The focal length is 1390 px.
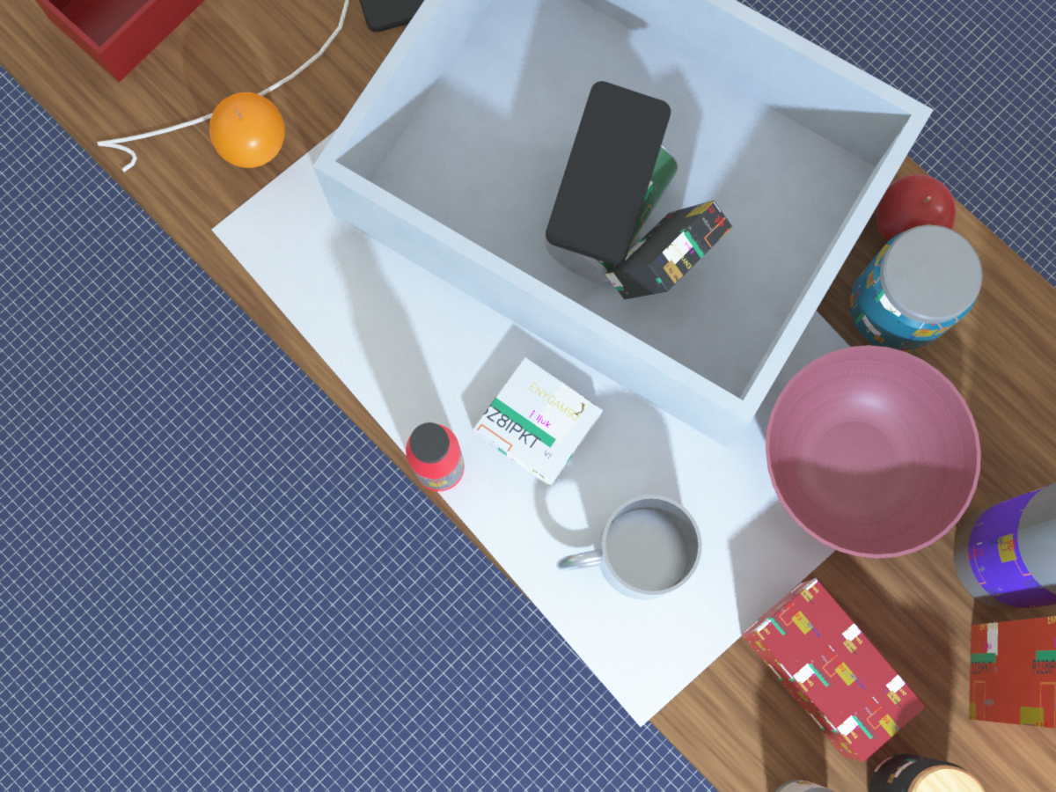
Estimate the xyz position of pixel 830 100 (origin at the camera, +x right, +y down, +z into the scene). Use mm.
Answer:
(255, -249, 1168)

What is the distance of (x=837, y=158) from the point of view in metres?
1.23

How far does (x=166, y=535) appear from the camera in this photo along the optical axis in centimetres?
197.0

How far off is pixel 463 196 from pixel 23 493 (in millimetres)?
1056

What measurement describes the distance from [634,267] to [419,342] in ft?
0.68

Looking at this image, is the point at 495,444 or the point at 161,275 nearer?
the point at 495,444

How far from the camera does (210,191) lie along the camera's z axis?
122.8 centimetres

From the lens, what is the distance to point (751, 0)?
2133mm

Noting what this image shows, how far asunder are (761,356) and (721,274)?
0.08 m

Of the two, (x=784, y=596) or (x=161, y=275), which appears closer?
(x=784, y=596)

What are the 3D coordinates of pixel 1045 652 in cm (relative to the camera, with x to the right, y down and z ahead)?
(36.7, 18.2, 98.4)

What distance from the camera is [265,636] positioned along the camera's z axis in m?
1.94

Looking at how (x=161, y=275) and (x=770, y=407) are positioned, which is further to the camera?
(x=161, y=275)

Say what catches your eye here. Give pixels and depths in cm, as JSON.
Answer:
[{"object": "box", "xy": [537, 421], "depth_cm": 116.1}, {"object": "mug", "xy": [644, 548], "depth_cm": 116.2}]

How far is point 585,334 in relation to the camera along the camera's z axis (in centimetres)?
110.3

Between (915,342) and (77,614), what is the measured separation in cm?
129.0

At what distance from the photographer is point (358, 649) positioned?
6.363 feet

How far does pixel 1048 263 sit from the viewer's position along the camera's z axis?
6.731 ft
